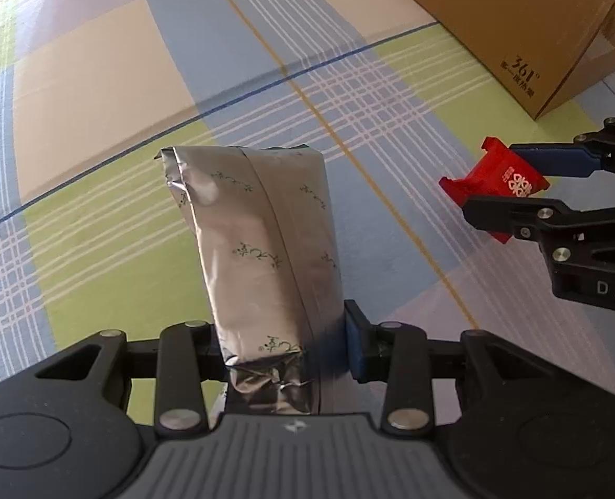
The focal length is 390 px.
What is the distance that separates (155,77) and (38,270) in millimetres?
165

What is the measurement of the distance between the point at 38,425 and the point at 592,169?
234 millimetres

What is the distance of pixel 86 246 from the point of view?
0.215 metres

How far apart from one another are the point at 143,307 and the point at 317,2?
286mm

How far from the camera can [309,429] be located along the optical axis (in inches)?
2.42

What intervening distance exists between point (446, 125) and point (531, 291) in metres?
0.129

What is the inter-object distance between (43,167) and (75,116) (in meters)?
0.047

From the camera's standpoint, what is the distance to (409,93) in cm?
26.5

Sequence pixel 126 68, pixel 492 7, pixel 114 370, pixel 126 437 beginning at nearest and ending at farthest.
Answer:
pixel 126 437, pixel 114 370, pixel 492 7, pixel 126 68

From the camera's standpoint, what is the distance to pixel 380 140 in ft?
0.817

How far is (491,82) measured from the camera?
0.900 feet

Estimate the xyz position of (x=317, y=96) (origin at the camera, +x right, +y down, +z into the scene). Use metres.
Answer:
(0.007, -0.107, 0.259)

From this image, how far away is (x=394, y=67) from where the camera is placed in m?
0.273

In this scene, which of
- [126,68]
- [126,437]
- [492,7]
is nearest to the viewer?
[126,437]

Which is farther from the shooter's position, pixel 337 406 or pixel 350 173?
pixel 350 173

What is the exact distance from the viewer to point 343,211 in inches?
9.06

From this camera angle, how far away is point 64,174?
229 millimetres

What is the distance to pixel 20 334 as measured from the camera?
0.193m

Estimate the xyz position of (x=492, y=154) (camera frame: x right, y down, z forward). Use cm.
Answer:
(10.0, -4.9, 18.8)

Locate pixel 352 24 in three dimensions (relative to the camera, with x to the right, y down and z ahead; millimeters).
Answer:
(40, -188, 287)

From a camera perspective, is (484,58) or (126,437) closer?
(126,437)

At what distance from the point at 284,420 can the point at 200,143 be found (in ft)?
0.704

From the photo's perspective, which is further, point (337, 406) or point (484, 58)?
point (484, 58)
